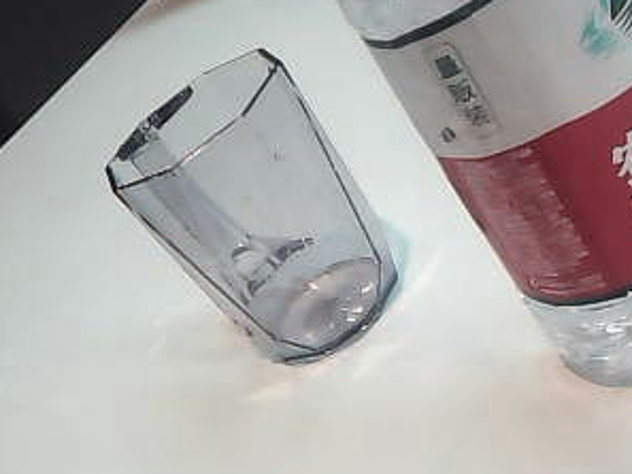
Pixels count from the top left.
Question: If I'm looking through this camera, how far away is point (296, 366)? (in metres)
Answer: 0.387 metres

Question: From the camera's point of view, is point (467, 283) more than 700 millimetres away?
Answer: no

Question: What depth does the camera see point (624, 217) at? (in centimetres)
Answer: 24.8 centimetres

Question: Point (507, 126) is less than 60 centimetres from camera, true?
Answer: yes

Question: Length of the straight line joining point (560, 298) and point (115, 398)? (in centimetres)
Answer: 25.5 centimetres

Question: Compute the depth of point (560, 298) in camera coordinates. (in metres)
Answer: 0.268 metres

